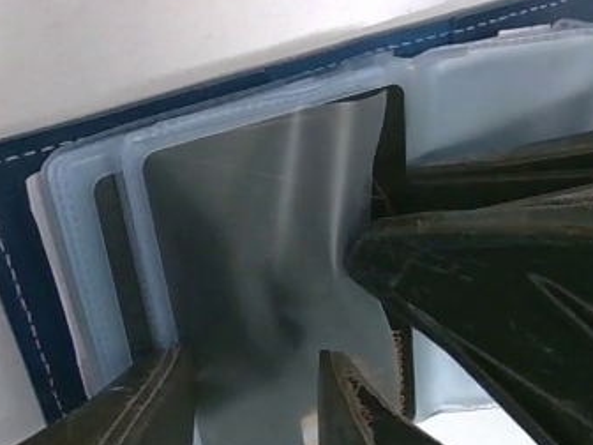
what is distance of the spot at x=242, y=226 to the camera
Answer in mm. 149 mm.
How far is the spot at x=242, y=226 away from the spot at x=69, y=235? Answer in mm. roughly 33 mm
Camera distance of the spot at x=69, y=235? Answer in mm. Depth: 134 mm.
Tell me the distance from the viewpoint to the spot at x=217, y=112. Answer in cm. The depth is 14.1 cm.
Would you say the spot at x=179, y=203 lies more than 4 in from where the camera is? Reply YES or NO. YES
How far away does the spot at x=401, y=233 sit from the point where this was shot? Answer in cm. Close to 14.6 cm.
